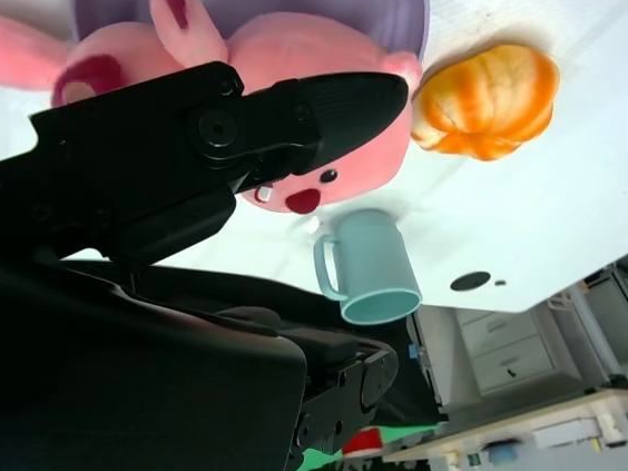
Prompt: Which is nearest the camera out of the spot at (409, 25) and the spot at (61, 130)?
Response: the spot at (61, 130)

Prompt: How far into the scene is the spot at (595, 225), counting from the camera?
Response: 51.6 centimeters

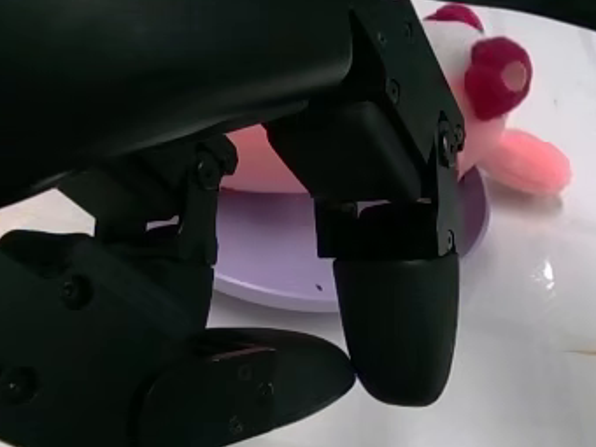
Prompt: Which is nearest the camera out of the spot at (461, 358) and the spot at (565, 120)?
Response: the spot at (461, 358)

Prompt: How far into the scene is the spot at (582, 209), counting from the camera?
Response: 41.2 centimeters

